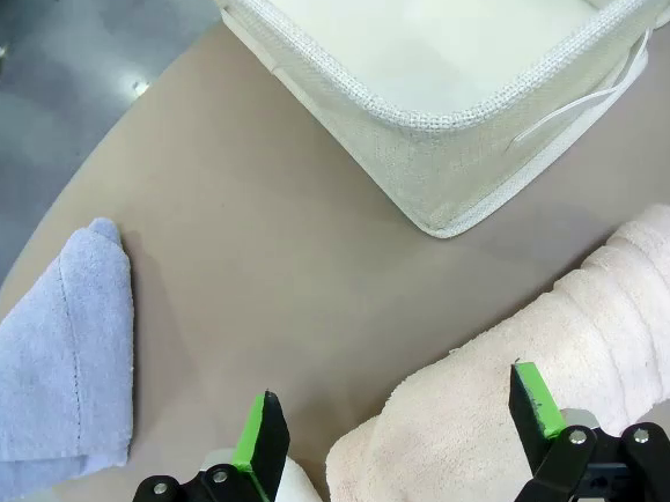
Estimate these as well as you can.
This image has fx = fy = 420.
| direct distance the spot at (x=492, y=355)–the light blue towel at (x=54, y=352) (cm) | 25.4 |
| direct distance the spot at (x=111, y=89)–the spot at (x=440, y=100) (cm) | 175.7 |
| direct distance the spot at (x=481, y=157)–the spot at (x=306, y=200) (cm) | 14.1 |
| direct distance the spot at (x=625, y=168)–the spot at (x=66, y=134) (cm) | 202.3 |
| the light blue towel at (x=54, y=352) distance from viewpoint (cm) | 22.2 |
